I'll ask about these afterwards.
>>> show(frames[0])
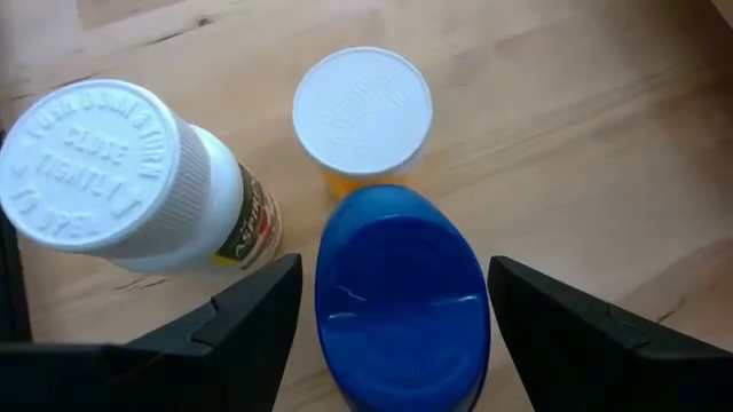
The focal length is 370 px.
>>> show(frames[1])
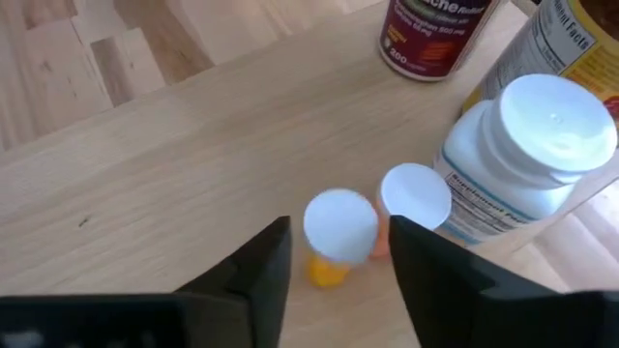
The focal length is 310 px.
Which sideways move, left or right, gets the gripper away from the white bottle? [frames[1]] Left.
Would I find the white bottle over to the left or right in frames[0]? Left.
